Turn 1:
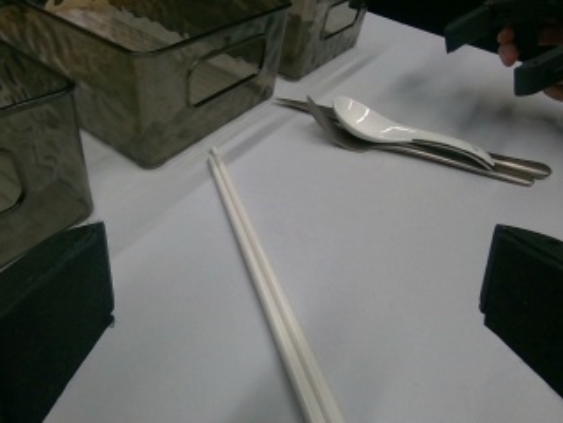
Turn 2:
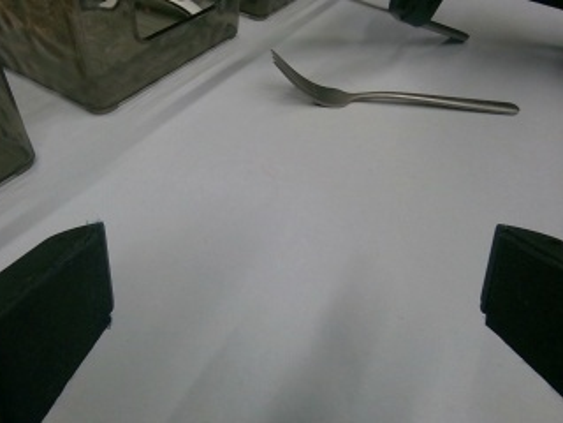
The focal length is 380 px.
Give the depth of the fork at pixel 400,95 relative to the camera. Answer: 27.7 cm
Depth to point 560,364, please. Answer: 7.1 cm
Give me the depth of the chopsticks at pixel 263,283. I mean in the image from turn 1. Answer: 19.9 cm
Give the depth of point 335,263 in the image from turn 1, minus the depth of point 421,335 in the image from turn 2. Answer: 5.8 cm
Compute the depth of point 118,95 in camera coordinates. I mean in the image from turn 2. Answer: 22.0 cm
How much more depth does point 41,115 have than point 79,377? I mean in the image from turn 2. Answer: 8.2 cm
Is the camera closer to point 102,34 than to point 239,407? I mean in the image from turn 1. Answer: no
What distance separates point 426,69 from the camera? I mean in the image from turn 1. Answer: 43.8 cm
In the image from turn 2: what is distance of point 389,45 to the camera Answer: 34.0 cm
